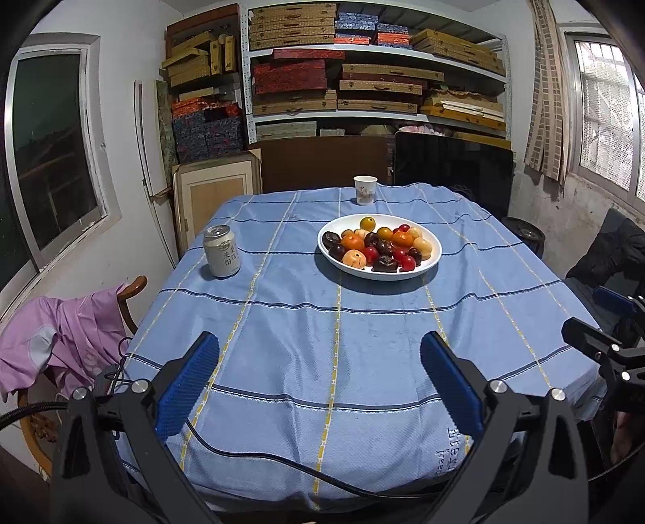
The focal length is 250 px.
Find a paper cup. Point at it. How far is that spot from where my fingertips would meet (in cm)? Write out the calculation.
Where the fingertips would meet: at (318, 330), depth ≈ 13.1 cm
Paper cup: at (365, 189), depth ≈ 72.5 cm
Ahead = object depth - fingertip depth = 72.5 - 13.1 = 59.4 cm
Right of the fingertips ≈ 14.2 cm
Down from the fingertips ≈ -26.9 cm
Distance = sqrt(ahead^2 + right^2 + down^2) = sqrt(59.4^2 + 14.2^2 + (-26.9)^2) = 66.7 cm
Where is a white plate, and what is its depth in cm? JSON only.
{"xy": [433, 257], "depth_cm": 45.7}
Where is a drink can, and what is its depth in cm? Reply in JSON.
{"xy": [221, 251], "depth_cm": 43.7}
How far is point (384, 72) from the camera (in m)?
1.23
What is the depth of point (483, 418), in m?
0.05
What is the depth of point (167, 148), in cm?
138.4
